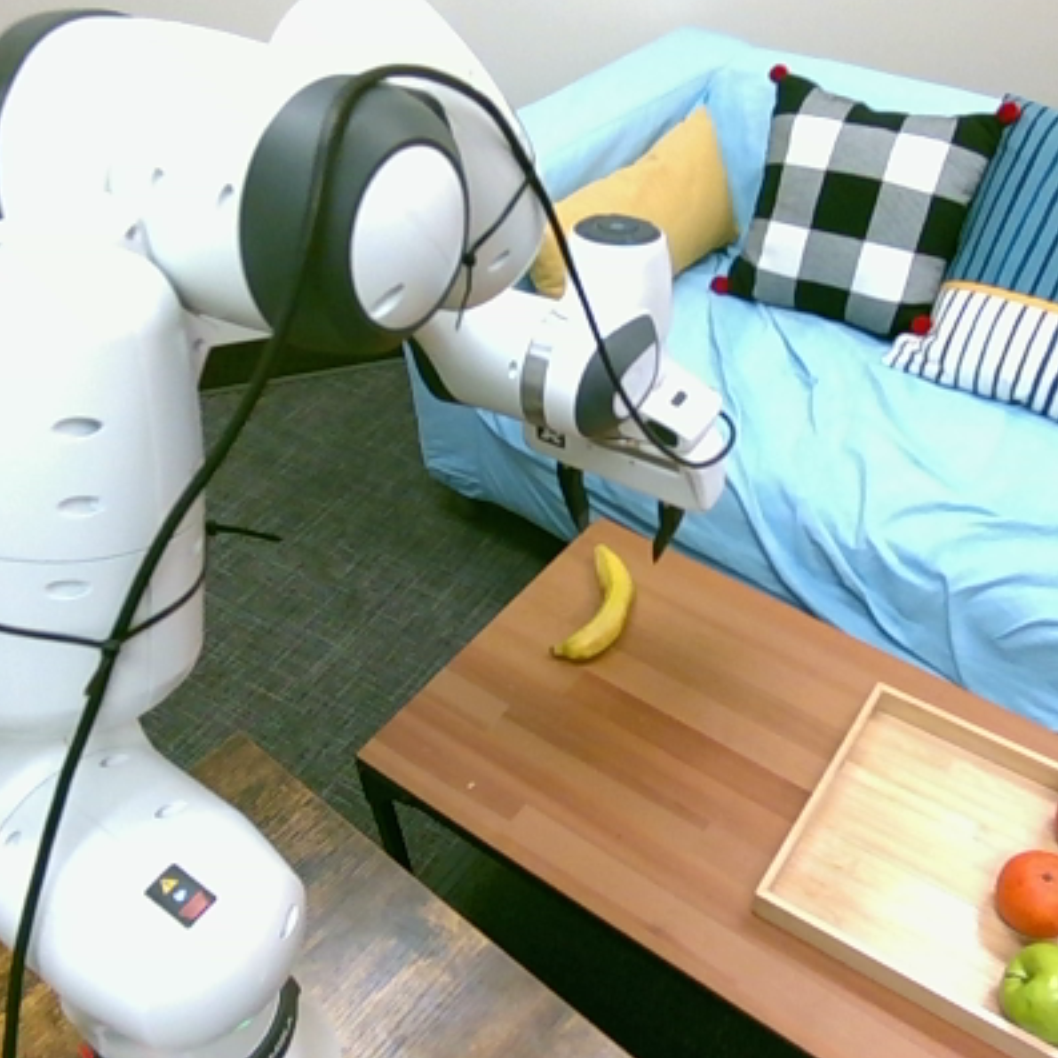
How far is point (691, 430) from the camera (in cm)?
91.9
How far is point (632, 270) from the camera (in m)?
0.823
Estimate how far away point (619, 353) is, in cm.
80.8
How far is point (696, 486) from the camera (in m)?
0.965
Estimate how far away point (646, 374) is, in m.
0.844
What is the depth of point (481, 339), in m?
0.828
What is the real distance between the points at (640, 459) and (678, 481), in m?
0.040
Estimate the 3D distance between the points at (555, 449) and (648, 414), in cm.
14.5
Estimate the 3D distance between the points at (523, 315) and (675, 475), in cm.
22.4
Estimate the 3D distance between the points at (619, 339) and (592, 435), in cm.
7.6
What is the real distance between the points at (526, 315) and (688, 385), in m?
0.184
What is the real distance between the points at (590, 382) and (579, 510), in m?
0.306
